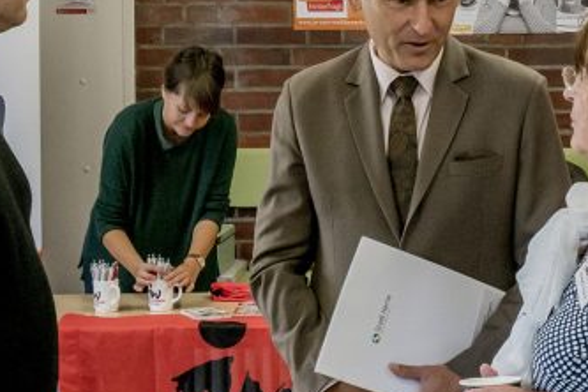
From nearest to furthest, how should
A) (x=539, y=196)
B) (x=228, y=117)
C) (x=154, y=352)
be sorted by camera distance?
1. (x=539, y=196)
2. (x=154, y=352)
3. (x=228, y=117)

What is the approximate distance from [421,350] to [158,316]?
1884 mm

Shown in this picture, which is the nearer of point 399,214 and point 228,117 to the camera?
point 399,214

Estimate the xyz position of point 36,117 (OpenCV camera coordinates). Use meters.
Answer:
(-0.93, -0.28, 4.98)

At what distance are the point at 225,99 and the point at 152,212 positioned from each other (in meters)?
1.35

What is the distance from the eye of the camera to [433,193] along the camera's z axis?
2230 mm

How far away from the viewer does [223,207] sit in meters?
4.50

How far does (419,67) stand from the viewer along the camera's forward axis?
2291 mm

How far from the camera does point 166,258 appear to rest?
454 cm

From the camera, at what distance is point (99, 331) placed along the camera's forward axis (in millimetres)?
3834

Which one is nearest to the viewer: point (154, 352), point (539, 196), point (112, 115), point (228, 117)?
point (539, 196)

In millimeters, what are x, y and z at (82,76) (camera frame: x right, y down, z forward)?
(-876, -493, 5716)

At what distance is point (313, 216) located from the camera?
2.37m

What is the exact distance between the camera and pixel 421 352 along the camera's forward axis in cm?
217

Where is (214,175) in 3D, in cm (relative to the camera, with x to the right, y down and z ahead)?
(-26, -7, 448)

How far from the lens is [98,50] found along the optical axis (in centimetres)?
571

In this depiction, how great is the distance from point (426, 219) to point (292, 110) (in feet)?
1.02

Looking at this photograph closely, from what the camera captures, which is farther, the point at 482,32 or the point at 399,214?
the point at 482,32

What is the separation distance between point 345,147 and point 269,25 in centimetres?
351

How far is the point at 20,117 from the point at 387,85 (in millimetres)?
2895

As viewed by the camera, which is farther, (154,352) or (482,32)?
(482,32)

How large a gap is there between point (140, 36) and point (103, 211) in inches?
57.5

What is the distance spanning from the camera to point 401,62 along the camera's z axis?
228cm
